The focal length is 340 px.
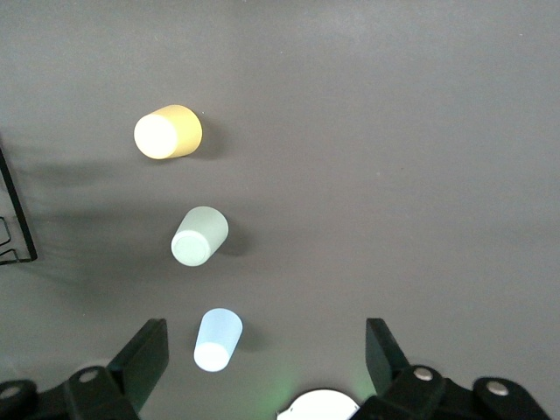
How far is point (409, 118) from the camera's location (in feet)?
1.62

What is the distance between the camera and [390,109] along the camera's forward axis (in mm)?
491

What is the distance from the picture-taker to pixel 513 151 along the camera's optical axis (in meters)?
0.51

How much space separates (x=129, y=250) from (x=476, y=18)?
63.1cm

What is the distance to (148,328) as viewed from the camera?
0.14 metres

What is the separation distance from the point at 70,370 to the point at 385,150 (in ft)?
2.40

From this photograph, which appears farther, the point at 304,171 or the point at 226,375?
the point at 226,375

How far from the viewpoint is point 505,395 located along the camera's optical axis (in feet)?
0.30

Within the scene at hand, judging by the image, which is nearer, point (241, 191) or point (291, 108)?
point (291, 108)

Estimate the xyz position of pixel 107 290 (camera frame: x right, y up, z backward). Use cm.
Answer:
(-31.7, -14.4, -60.8)

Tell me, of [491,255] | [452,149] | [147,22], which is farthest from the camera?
[491,255]

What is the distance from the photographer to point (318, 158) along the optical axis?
0.52 metres

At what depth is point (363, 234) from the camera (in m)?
0.56

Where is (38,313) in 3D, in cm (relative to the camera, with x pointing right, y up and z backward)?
(-45.7, -19.2, -62.9)

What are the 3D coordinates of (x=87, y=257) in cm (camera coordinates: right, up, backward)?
(-33.9, -8.1, -58.7)

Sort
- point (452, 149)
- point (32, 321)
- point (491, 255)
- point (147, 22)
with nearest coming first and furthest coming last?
1. point (147, 22)
2. point (452, 149)
3. point (491, 255)
4. point (32, 321)

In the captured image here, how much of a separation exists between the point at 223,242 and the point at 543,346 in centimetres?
61.3

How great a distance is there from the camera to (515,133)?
49.6cm

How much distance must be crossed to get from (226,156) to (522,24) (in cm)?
44.7

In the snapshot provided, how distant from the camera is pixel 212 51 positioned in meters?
0.47

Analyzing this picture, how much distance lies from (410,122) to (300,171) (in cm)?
17.8

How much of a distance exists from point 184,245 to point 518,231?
52.7cm

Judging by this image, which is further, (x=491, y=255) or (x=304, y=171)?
(x=491, y=255)
